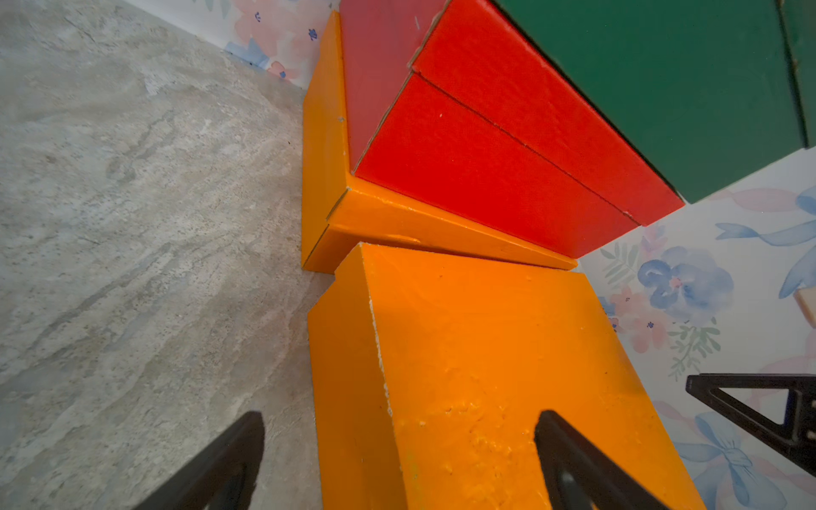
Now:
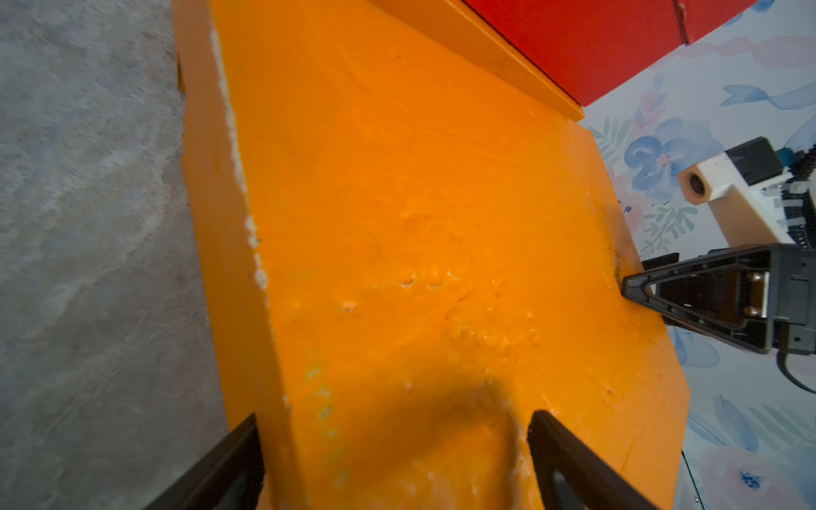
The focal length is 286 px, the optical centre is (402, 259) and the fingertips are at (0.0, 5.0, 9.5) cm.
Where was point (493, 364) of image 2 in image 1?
[500, 464]
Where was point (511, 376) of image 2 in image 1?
[513, 473]
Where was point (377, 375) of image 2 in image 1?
[435, 461]
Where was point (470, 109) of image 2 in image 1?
[480, 289]
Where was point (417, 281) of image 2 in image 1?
[453, 409]
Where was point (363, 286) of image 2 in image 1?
[427, 413]
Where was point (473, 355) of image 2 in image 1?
[487, 457]
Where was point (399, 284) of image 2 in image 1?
[444, 411]
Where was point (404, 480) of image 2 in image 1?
out of view
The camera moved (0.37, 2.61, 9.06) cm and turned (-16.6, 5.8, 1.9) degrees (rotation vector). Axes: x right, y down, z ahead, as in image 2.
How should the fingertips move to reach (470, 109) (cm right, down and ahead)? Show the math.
Same point in image 1: (480, 289)
Lens distortion: small, but non-square pixels can throw off triangulation
Estimated depth ≈ 15.3 cm
Right of the camera ≈ 3.6 cm
Down from the camera ≈ -7.5 cm
Offset = (right, down, depth) − fingertips = (3.6, -7.5, 15.3) − (0.0, 5.0, 9.5) = (3.6, -12.5, 5.8) cm
Between the fingers? no
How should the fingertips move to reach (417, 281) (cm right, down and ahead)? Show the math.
Same point in image 1: (453, 409)
Lens distortion: small, but non-square pixels can throw off triangulation
Estimated depth ≈ 9.5 cm
Right of the camera = (x − centre x) × depth / focal length = (417 − 402) × 9.5 / 286 = 0.5 cm
Down from the camera = (y − centre y) × depth / focal length = (281 − 259) × 9.5 / 286 = 0.7 cm
Offset = (right, down, depth) − fingertips = (0.5, 0.7, 9.5) − (0.0, 5.0, 9.5) = (0.5, -4.3, 0.0) cm
Between the fingers? no
